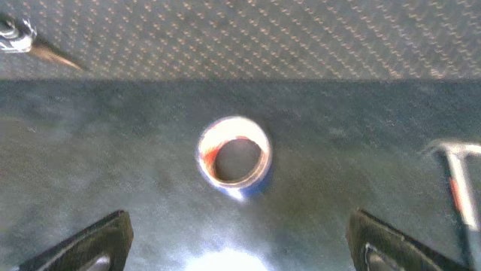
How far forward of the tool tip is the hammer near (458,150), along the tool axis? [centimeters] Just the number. 17.5
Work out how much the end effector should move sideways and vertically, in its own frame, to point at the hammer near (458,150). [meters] right: 0.252 / down: 0.074
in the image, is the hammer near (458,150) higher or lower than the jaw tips higher
